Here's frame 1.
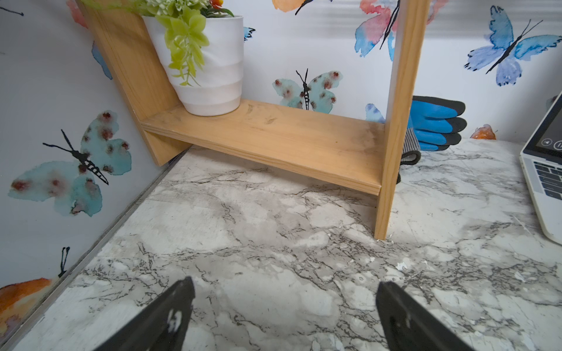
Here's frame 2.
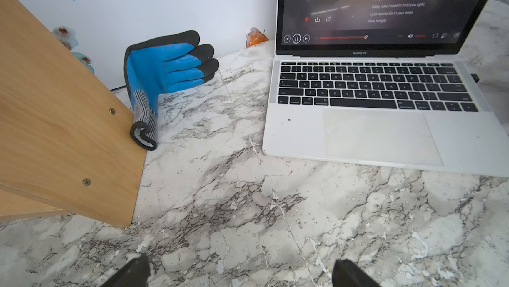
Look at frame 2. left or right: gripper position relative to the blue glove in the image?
right
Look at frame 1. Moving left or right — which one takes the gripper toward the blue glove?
right
